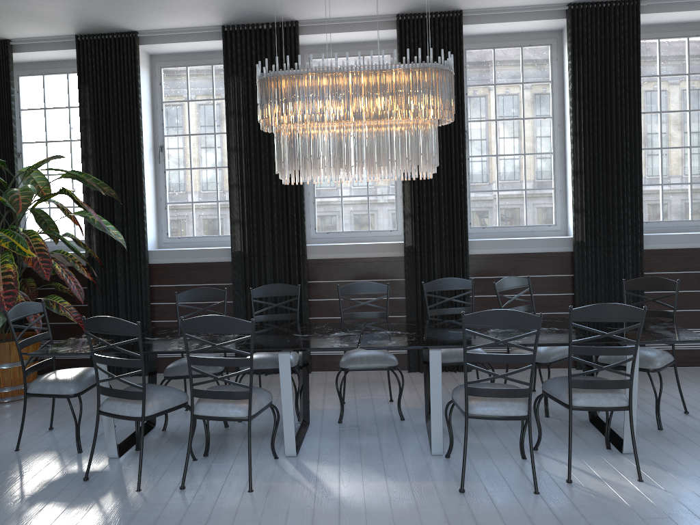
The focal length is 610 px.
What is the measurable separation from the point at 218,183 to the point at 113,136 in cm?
109

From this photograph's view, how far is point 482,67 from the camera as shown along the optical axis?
19.5 ft

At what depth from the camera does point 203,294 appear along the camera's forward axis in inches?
185

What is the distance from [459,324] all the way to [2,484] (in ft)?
9.60

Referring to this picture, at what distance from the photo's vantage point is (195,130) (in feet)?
20.3

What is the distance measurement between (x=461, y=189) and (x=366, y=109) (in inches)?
83.8

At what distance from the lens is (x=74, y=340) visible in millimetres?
4027

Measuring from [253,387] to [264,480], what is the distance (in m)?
0.52

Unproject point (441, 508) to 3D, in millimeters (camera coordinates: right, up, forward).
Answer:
(452, -1327, 2977)

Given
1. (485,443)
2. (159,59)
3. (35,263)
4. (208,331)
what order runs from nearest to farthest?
(208,331) → (485,443) → (35,263) → (159,59)

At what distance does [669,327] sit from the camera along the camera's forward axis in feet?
12.4

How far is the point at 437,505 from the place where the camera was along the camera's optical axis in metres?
3.01

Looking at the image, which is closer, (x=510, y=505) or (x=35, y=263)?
(x=510, y=505)

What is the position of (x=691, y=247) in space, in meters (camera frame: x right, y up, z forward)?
(3.08, -0.09, 5.46)

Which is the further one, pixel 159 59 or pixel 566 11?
pixel 159 59

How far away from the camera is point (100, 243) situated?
5.89 m

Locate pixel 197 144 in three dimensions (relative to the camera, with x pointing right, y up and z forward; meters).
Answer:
(-1.56, 0.96, 6.20)

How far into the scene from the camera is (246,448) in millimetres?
3861

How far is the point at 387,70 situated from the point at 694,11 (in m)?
3.50

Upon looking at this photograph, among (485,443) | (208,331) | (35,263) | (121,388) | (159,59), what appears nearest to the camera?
(208,331)

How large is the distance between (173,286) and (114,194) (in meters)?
1.04

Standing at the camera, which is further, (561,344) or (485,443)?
(485,443)

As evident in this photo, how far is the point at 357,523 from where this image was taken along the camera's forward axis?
2.85 m
